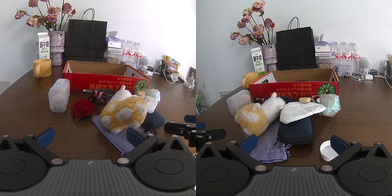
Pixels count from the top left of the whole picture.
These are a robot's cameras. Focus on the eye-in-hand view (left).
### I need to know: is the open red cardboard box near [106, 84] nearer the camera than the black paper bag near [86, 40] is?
yes

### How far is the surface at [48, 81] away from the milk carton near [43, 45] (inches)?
12.1 in

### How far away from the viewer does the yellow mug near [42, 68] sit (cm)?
46.8 cm

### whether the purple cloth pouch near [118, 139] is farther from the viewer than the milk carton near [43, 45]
no

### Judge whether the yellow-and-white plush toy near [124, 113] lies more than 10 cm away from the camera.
yes

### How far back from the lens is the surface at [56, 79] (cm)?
48.6 cm

